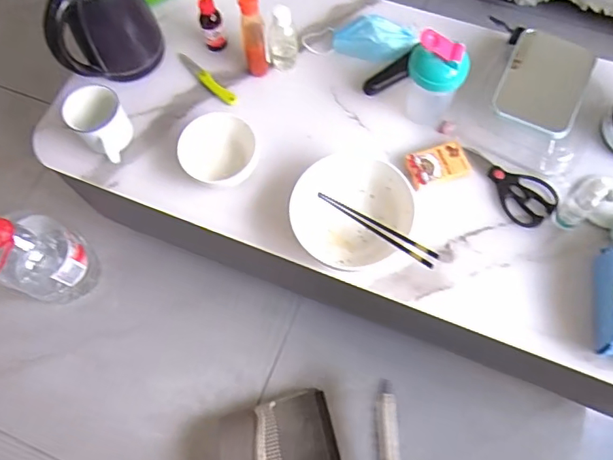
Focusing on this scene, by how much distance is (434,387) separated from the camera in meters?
1.091

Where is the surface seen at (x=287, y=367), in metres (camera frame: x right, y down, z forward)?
(-0.042, 0.314, 1.134)

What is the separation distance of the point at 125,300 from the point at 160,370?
0.628ft

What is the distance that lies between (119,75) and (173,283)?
507mm

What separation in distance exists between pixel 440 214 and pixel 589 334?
0.290m

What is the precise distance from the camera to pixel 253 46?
0.906 meters

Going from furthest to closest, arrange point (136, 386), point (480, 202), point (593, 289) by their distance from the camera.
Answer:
point (136, 386)
point (480, 202)
point (593, 289)

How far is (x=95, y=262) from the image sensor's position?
1224mm

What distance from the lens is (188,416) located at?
1.133 meters

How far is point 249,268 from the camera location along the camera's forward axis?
119.0cm

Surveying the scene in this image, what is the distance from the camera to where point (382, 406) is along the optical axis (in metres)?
0.934

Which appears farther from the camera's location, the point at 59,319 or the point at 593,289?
the point at 59,319

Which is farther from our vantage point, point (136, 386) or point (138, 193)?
point (136, 386)

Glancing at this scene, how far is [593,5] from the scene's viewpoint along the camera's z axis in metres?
1.348

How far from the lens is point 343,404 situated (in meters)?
1.104

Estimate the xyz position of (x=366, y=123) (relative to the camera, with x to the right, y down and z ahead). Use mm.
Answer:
(113, -198, 929)

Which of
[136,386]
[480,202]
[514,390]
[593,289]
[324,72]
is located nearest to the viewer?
[593,289]

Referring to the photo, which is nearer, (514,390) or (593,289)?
(593,289)

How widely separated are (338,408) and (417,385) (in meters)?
0.181

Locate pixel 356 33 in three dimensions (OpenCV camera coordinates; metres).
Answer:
(0.095, -0.374, 0.947)

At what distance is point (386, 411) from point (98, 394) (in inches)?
27.18

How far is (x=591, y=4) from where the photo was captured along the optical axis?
53.04 inches

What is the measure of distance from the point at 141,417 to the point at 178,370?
0.425 ft
